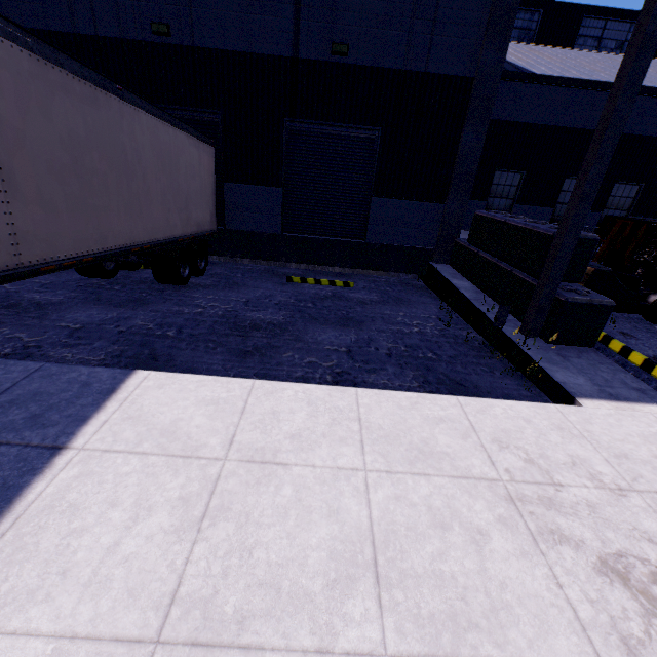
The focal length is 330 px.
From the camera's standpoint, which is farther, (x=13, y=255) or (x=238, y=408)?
(x=13, y=255)

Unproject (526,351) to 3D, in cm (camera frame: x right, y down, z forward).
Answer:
(360, 42, 598)

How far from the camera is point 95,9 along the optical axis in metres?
9.07

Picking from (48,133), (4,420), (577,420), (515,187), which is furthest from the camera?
(515,187)

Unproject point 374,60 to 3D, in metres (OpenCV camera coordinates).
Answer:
(1.32, -7.74, 9.47)

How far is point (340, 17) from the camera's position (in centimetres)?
908

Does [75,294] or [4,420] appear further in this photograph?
[75,294]

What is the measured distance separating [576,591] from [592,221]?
20.4 meters

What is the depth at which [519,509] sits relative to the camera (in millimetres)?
2727

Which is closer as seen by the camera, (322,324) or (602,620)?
(602,620)

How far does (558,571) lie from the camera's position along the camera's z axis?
7.58 ft

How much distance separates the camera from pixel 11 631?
69.5 inches

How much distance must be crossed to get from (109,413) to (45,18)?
41.1 ft

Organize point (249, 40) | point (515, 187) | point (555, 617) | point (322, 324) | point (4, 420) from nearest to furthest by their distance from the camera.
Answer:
point (555, 617) < point (4, 420) < point (322, 324) < point (249, 40) < point (515, 187)

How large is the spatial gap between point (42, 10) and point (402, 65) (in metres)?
10.1

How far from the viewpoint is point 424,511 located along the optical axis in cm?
263

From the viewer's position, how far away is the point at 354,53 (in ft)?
30.9

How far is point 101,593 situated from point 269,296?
750cm

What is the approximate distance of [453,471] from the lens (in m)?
3.02

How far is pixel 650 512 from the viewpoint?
9.24 feet

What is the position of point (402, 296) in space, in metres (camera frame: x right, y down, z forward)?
(2.35, -1.02, 10.35)

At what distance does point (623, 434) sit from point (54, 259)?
24.8 feet

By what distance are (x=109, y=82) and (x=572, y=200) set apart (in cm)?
804
